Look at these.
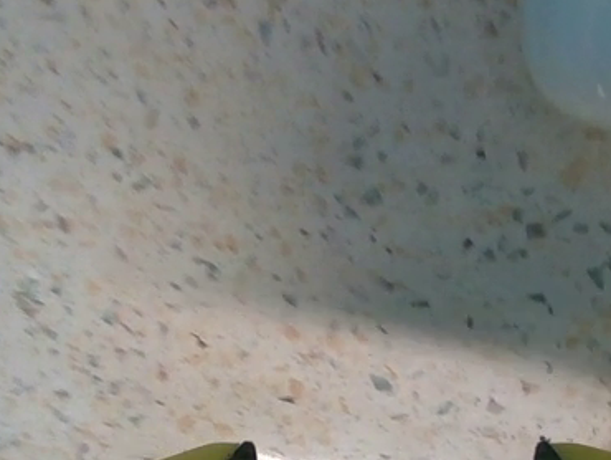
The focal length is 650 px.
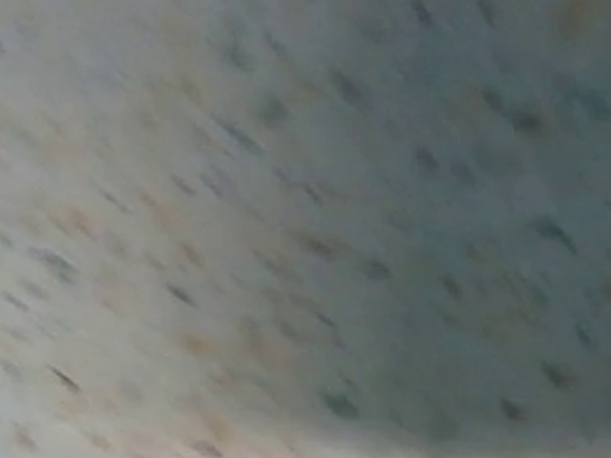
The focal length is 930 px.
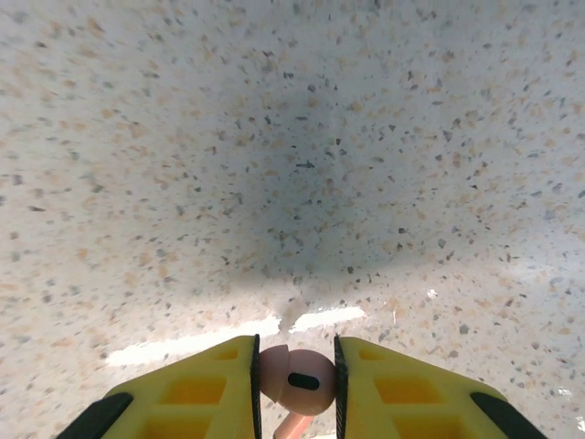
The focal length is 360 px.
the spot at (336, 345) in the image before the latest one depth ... 109 mm.
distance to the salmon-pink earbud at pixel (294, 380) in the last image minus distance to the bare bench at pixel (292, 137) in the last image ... -26 mm.
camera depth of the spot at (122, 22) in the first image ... 130 mm.
